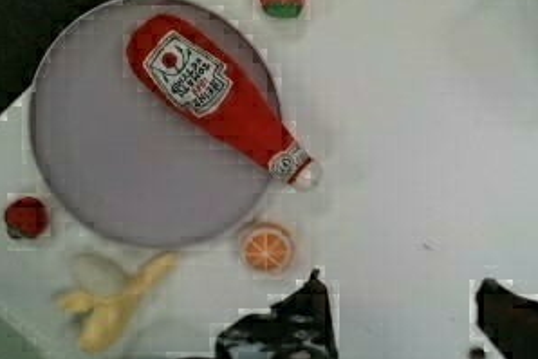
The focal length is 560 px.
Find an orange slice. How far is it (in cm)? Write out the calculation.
Position in the image: (268, 242)
Edge pixels: (242, 248), (293, 248)
Size in pixels = 293 - 242 = 51 px
True size ≈ 5.0 cm
Distance from the camera = focal length * true size / size in pixels = 560 * 5.0 / 51 = 54.9 cm
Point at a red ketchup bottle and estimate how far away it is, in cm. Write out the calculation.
Position in the image: (183, 67)
Edge pixels: (206, 130), (249, 81)
Size in pixels = sqrt((249 - 206)^2 + (130 - 81)^2) = 65 px
True size ≈ 5.9 cm
Distance from the camera = focal length * true size / size in pixels = 560 * 5.9 / 65 = 50.8 cm
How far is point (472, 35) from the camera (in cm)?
56.7
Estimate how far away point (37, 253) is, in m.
0.547
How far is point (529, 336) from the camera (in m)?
0.150
